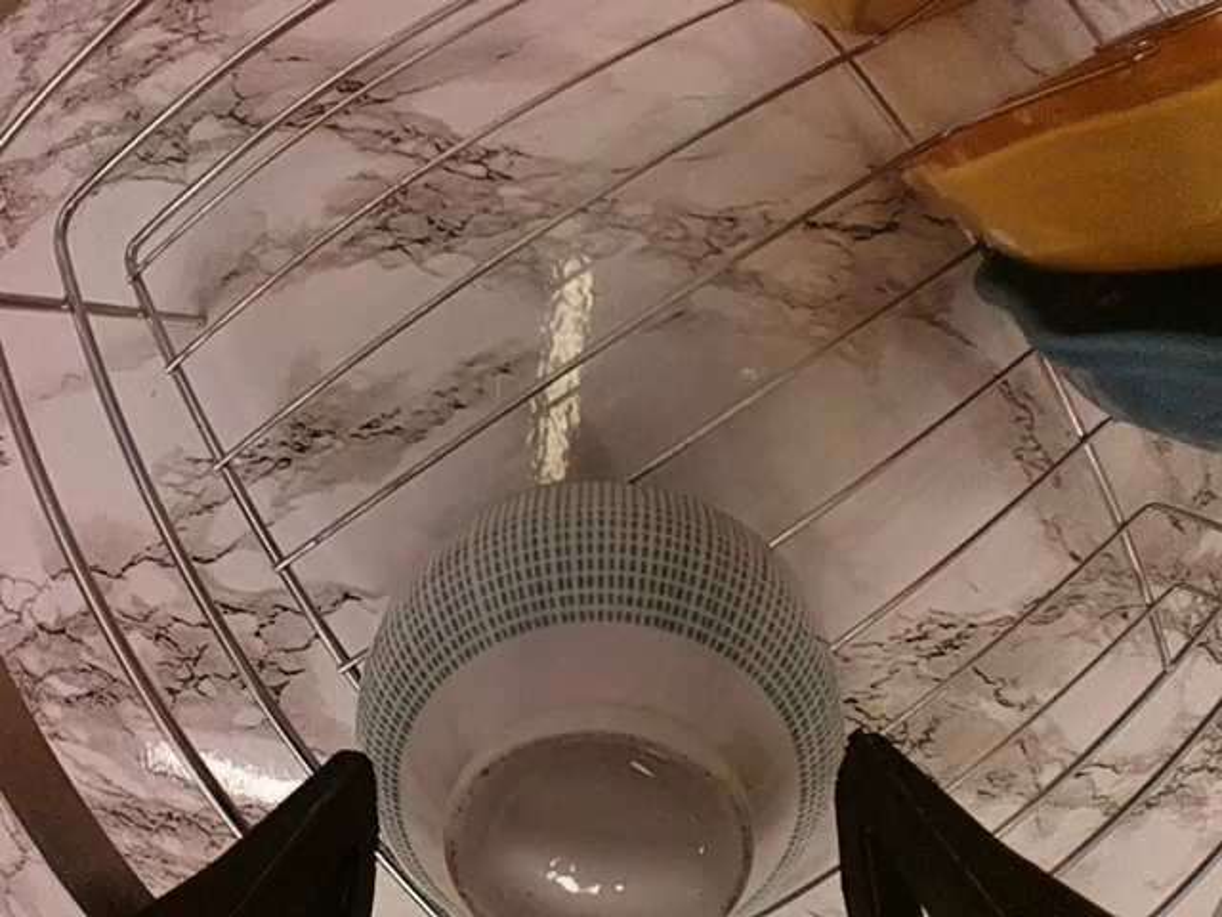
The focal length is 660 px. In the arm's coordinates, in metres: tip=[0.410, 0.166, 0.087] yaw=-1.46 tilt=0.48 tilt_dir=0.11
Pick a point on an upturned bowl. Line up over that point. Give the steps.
Upturned bowl: at (602, 633)
Going straight down, the gripper lands at: (602, 788)
Error right in the picture: about 0.000 m
Error up in the picture: about 0.024 m
Picture right, in the arm's axes = (cos(yaw), sin(yaw)) = (cos(-1.46), sin(-1.46)) = (0.111, -0.994)
Picture up, in the arm's axes = (-sin(yaw), cos(yaw)) = (0.994, 0.111)
Move = error right * picture right + error up * picture up = 0.000 * (0.111, -0.994) + 0.024 * (0.994, 0.111) = (0.024, 0.003) m
Target = tip + move = (0.410, 0.166) + (0.024, 0.003) = (0.434, 0.169) m
Length of the move = sqrt(0.024^2 + 0.003^2) = 0.024 m
Lined up before the move (within 0.02 m)? 0.024 >= 0.02, so no
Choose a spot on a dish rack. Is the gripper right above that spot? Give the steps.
Dish rack: at (115, 306)
Going straight down, the gripper lands at: (602, 788)
Error right in the picture: about -0.156 m
Error up in the picture: about 0.103 m
Picture right, in the arm's axes = (cos(yaw), sin(yaw)) = (cos(-1.46), sin(-1.46)) = (0.111, -0.994)
Picture up, in the arm's axes = (-sin(yaw), cos(yaw)) = (0.994, 0.111)
Move = error right * picture right + error up * picture up = -0.156 * (0.111, -0.994) + 0.103 * (0.994, 0.111) = (0.085, 0.166) m
Target = tip + move = (0.410, 0.166) + (0.085, 0.166) = (0.495, 0.332) m
Length of the move = sqrt(0.085^2 + 0.166^2) = 0.186 m
Lined up (within 0.02 m)? 0.186 >= 0.02, so no
